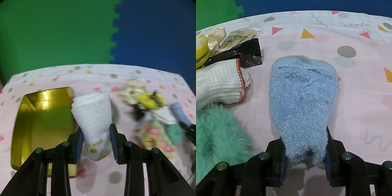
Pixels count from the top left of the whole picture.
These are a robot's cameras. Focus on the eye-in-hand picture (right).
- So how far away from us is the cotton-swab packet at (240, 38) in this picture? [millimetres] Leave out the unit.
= 241
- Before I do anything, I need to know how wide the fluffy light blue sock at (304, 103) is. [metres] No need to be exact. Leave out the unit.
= 0.05
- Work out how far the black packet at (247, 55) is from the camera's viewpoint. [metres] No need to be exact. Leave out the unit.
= 0.19
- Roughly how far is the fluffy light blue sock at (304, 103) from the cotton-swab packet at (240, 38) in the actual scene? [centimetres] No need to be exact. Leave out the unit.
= 21
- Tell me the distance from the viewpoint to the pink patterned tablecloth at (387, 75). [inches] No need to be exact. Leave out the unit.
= 7
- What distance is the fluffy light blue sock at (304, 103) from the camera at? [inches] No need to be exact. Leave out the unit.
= 4
